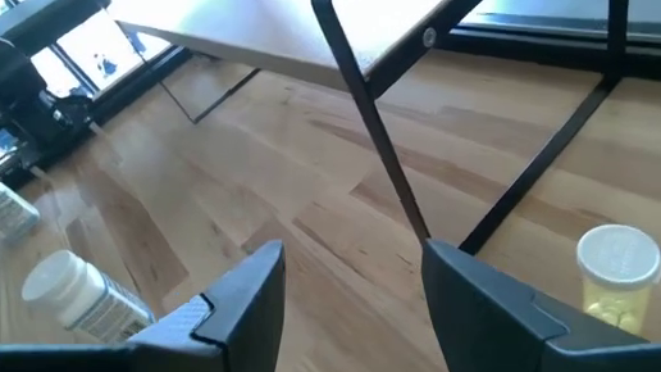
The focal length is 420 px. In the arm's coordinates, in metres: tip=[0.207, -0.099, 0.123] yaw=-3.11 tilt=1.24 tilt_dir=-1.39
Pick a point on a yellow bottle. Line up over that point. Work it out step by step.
Yellow bottle: at (621, 263)
Spot straight below the gripper: below the image
Gap right in the image ≈ 0.080 m
Gap up in the image ≈ 0.030 m
Image right, in the arm's axes = (cos(yaw), sin(yaw)) = (cos(-3.11), sin(-3.11)) = (-1.000, -0.032)
Image up, in the arm's axes = (-sin(yaw), cos(yaw)) = (0.032, -1.000)
Move = gap right * image right + gap up * image up = 0.080 * (-1.000, -0.032) + 0.030 * (0.032, -1.000) = (-0.079, -0.033) m
Target = tip + move = (0.207, -0.099) + (-0.079, -0.033) = (0.128, -0.132) m
Length of the move = sqrt((-0.079)^2 + (-0.033)^2) = 0.086 m
Lined up to begin with (within 0.02 m)? 0.086 >= 0.02, so no
